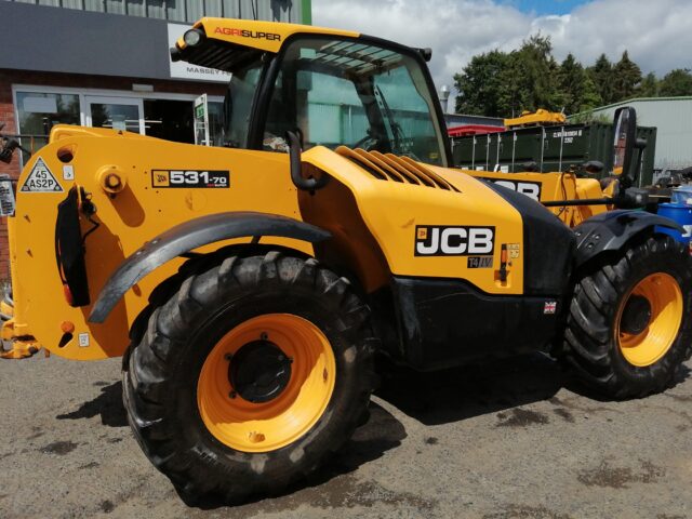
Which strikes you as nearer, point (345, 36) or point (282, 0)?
point (345, 36)

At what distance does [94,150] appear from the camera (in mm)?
2732

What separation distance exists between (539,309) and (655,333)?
1.28 metres

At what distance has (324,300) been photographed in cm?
268

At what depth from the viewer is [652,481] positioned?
9.23ft

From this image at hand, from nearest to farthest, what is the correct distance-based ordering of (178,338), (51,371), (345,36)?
(178,338) < (345,36) < (51,371)

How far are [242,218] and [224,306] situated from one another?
1.43 feet

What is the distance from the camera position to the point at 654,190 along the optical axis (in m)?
8.44

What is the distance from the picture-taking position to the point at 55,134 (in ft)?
10.8

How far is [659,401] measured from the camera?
3.80 m

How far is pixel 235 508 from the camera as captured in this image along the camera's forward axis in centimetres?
260

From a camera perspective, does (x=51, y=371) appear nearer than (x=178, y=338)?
No

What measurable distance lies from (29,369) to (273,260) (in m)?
3.05

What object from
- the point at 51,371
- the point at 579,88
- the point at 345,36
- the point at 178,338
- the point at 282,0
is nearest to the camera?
the point at 178,338

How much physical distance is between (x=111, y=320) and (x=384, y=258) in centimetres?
143

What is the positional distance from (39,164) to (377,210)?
5.31ft

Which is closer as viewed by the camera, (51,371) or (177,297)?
(177,297)

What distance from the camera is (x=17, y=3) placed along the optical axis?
784cm

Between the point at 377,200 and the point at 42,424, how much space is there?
2.54m

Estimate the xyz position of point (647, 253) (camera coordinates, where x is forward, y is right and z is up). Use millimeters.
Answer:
(3701, 1956, 39)

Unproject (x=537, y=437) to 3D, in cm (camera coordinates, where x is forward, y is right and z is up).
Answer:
(328, 110, -102)

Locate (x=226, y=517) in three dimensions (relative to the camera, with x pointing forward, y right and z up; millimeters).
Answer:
(2521, -529, -1141)

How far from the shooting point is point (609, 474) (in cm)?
288
